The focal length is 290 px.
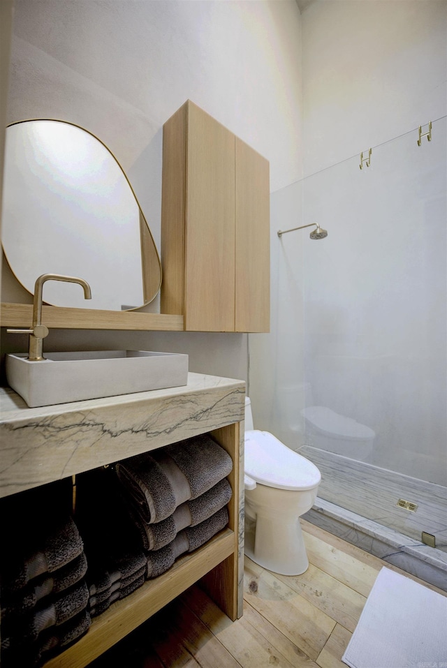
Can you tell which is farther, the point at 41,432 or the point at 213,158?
the point at 213,158

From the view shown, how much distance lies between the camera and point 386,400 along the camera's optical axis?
1.83 meters

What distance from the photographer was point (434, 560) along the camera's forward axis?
115cm

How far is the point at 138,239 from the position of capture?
1.14 m

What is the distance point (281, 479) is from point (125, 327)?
0.79 meters

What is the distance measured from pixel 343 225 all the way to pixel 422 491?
1699 mm

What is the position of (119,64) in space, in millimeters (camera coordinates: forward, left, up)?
(1122, 406, 1047)

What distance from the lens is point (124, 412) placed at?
637 millimetres

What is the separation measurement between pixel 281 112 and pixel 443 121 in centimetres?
99

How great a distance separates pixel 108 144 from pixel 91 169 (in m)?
0.15

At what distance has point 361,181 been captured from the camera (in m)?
1.90

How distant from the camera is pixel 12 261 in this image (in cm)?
85

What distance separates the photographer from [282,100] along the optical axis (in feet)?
6.65

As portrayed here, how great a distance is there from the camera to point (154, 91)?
1.23m

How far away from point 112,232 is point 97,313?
1.23 feet

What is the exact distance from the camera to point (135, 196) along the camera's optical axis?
1130 millimetres

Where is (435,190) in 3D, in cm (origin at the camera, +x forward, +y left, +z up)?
(168, -123, 84)

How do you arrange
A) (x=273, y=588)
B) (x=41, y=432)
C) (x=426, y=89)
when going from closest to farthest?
(x=41, y=432), (x=273, y=588), (x=426, y=89)

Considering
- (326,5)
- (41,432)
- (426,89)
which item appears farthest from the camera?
(326,5)

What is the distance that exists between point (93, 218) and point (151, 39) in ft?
2.91

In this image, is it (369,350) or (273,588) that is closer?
(273,588)

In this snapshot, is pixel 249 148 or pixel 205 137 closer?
pixel 205 137

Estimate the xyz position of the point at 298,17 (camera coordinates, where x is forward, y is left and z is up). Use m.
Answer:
(2.26, -0.59, 2.48)
